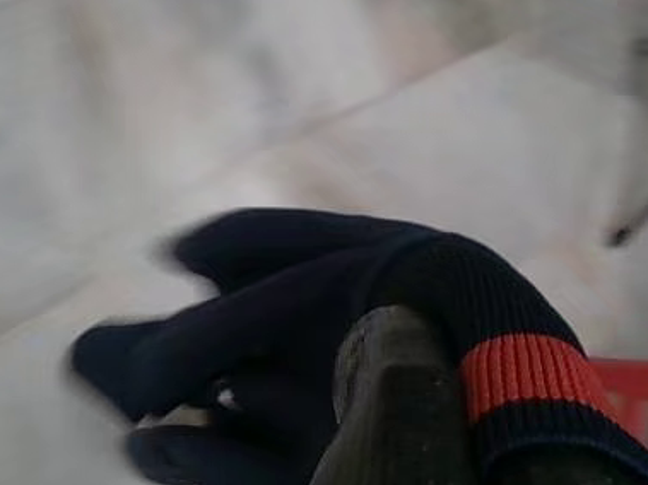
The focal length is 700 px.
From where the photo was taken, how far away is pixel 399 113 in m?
0.978

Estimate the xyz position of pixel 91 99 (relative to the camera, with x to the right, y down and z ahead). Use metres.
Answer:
(-0.265, -0.164, 0.845)

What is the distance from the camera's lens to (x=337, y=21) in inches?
38.18

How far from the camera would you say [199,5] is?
0.905m

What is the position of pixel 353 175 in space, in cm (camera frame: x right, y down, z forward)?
(4.1, -8.9, 93.1)

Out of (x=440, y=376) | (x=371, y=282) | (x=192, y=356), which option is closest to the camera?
(x=440, y=376)

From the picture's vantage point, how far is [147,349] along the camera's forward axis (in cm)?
18.9

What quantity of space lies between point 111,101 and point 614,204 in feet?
2.598

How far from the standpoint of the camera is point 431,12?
1.040 m

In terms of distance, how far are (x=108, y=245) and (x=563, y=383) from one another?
31.28 inches

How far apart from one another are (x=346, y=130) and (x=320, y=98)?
5.4cm

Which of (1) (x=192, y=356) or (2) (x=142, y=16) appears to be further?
(2) (x=142, y=16)

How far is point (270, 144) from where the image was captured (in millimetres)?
898

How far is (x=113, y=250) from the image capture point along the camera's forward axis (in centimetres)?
81.3

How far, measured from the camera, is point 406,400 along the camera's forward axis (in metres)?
0.062

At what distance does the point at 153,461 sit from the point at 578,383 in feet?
0.544

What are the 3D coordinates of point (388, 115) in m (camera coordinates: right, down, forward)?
(0.093, -0.177, 0.971)

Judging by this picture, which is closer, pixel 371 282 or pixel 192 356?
pixel 371 282

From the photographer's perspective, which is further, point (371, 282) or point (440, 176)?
point (440, 176)

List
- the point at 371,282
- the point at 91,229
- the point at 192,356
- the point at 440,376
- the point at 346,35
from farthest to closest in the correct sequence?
1. the point at 346,35
2. the point at 91,229
3. the point at 192,356
4. the point at 371,282
5. the point at 440,376

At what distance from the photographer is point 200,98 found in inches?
34.68

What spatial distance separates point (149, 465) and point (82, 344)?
0.051 meters

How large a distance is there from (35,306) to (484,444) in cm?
77.7
